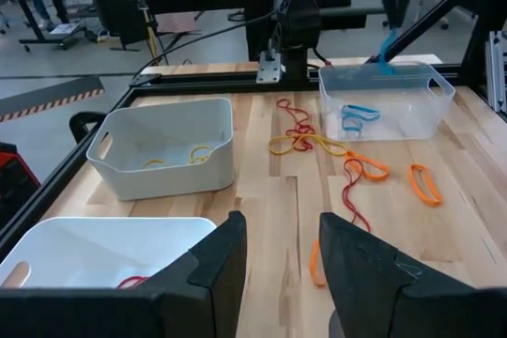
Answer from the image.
Q: The white basket seen at (156, 131): still ahead of the fingertips after they advance 200 mm in the direction they face?
A: yes
Q: Which direction and how far sideways to align the fingertips with the white basket seen at (156, 131) in millimeters? Just the number. Positive means right.
A: -180
